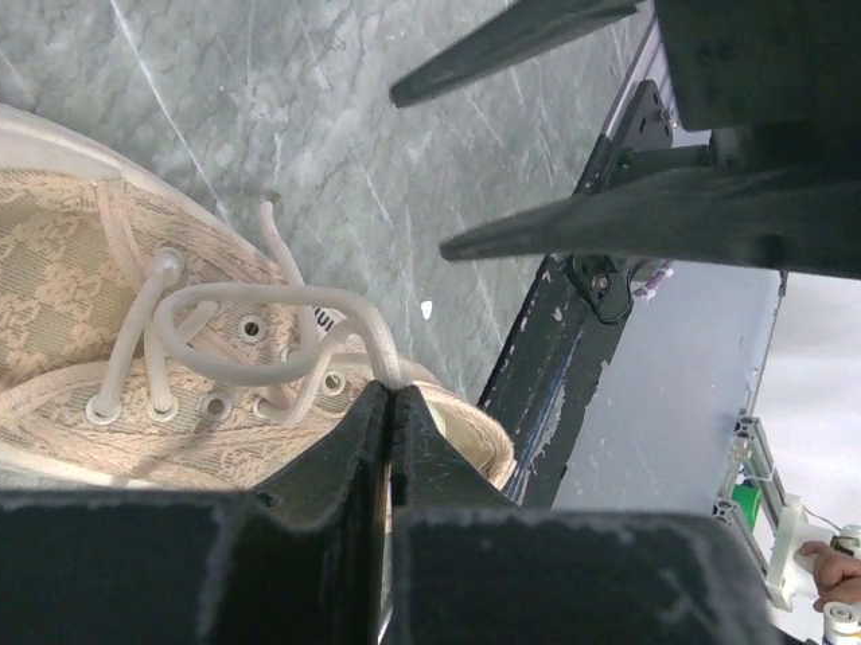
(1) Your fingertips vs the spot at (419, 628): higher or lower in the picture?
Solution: The fingertips are higher in the picture.
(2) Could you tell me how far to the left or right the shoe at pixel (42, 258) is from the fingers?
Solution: About 97 millimeters left.
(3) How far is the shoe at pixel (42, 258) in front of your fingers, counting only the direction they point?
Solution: It's 32 millimeters.
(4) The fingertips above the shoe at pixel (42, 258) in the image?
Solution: No.
